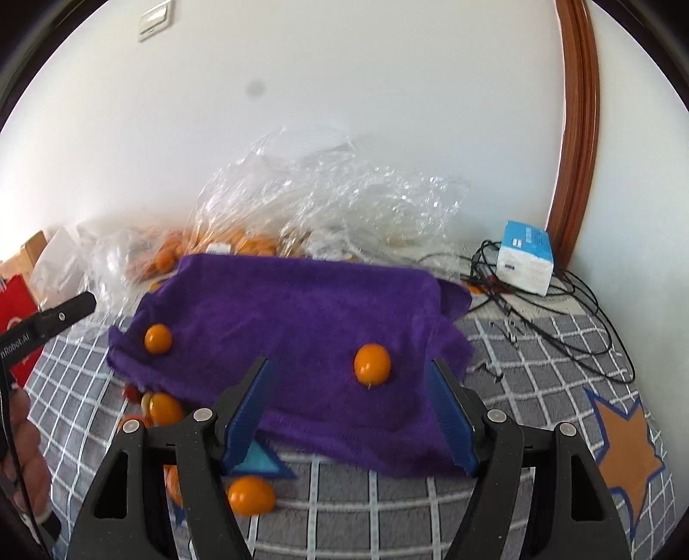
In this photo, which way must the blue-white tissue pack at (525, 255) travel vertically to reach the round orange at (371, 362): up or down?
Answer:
Down.
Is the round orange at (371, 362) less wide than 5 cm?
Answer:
Yes.
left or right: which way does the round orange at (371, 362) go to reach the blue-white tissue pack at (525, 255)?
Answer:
Right.
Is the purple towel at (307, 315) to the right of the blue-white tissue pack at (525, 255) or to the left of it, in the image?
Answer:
Left.
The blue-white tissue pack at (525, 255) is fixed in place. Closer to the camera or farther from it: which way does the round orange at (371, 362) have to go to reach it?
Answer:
Farther.
